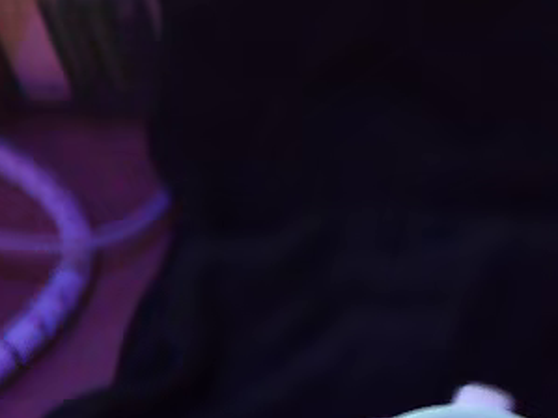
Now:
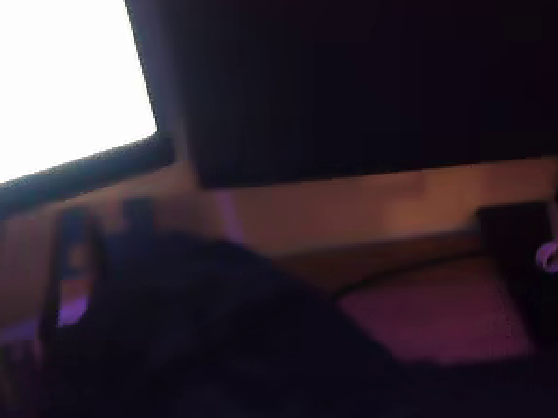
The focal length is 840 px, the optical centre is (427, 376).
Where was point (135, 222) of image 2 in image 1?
out of view
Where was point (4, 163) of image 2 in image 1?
out of view
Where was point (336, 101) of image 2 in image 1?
out of view
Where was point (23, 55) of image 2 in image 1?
out of view
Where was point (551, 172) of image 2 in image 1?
out of view
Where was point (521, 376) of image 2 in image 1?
out of view
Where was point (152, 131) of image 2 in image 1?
out of view
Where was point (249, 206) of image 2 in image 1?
out of view
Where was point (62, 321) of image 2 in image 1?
out of view
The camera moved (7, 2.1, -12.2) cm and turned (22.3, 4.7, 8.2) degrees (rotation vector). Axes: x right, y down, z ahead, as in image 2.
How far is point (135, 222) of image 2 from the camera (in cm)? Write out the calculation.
Match in image 1: out of view, so can't triangulate
Depth: about 56.2 cm
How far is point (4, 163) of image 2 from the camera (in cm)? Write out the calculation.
Match in image 1: out of view, so can't triangulate
Depth: about 39.7 cm
